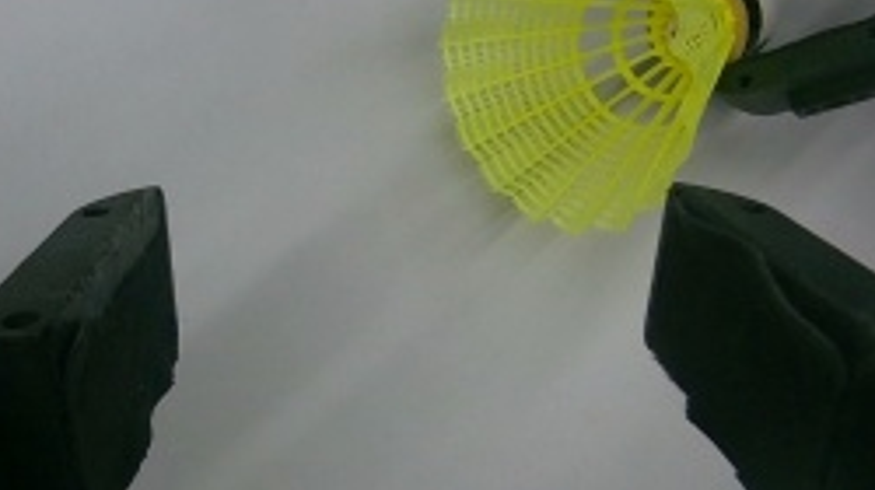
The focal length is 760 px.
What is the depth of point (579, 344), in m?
0.193
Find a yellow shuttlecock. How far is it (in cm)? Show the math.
Position in the image: (593, 36)
Opposite edges: (443, 42), (700, 110)
Apparent size = √((700 − 443)² + (110 − 42)²) = 266 px
True size ≈ 6.1 cm
Distance from the camera = focal length × true size / apparent size = 760 × 6.1 / 266 = 17.4 cm
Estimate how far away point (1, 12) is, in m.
0.187
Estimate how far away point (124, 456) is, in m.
0.088
